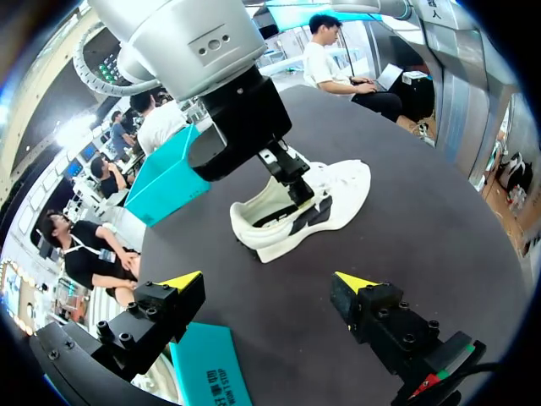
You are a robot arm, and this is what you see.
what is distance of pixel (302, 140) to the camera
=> Approx. 53.0 cm
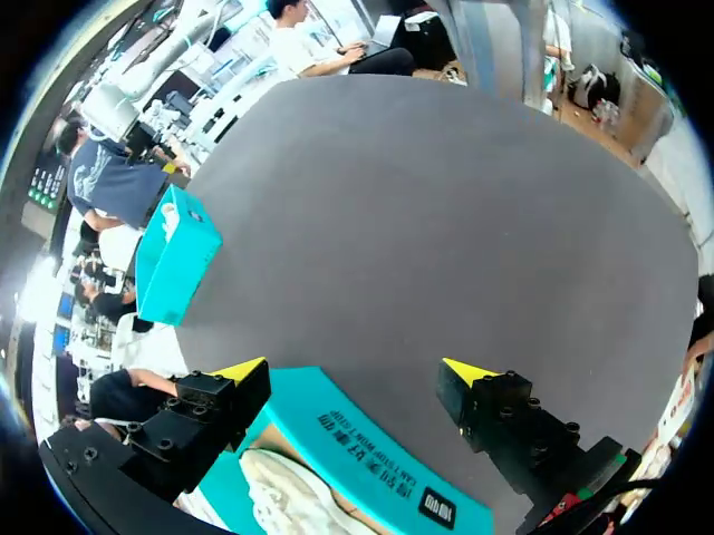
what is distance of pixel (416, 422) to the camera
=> Approx. 25.2 cm
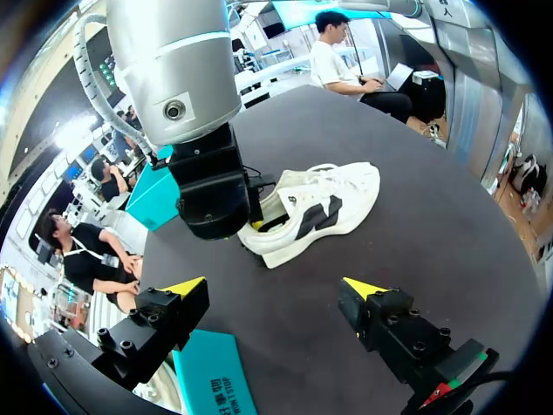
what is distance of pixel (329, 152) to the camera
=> Approx. 47.3 cm
